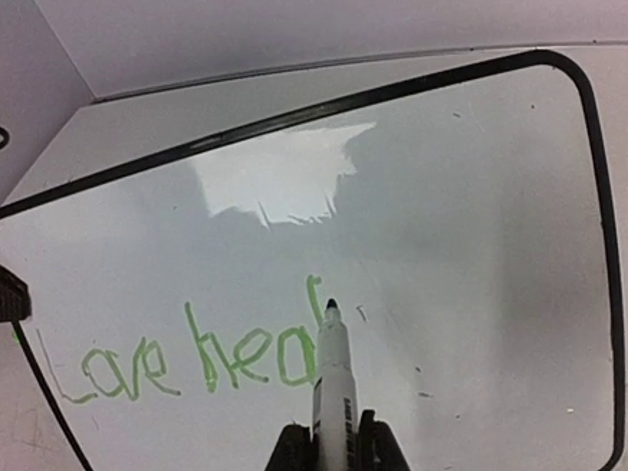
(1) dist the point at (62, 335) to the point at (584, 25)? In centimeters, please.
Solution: About 58.8 cm.
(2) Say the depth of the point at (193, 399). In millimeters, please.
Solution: About 226 mm.
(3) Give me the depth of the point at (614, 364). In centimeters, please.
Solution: About 18.5 cm.
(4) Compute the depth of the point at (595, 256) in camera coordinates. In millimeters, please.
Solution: About 175 mm.
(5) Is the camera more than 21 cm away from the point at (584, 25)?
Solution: Yes.
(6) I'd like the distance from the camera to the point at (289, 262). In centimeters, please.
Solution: About 19.8 cm.
